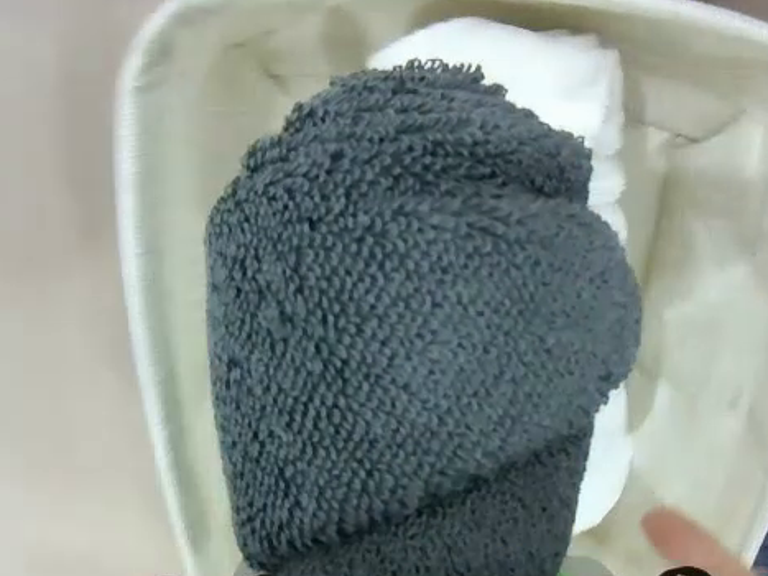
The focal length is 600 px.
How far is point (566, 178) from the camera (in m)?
0.089
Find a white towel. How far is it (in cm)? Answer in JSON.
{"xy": [550, 89], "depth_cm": 15.7}
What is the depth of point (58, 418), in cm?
32.4
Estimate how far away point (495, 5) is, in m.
0.140
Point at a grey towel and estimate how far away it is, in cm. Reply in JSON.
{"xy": [416, 379], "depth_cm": 8.3}
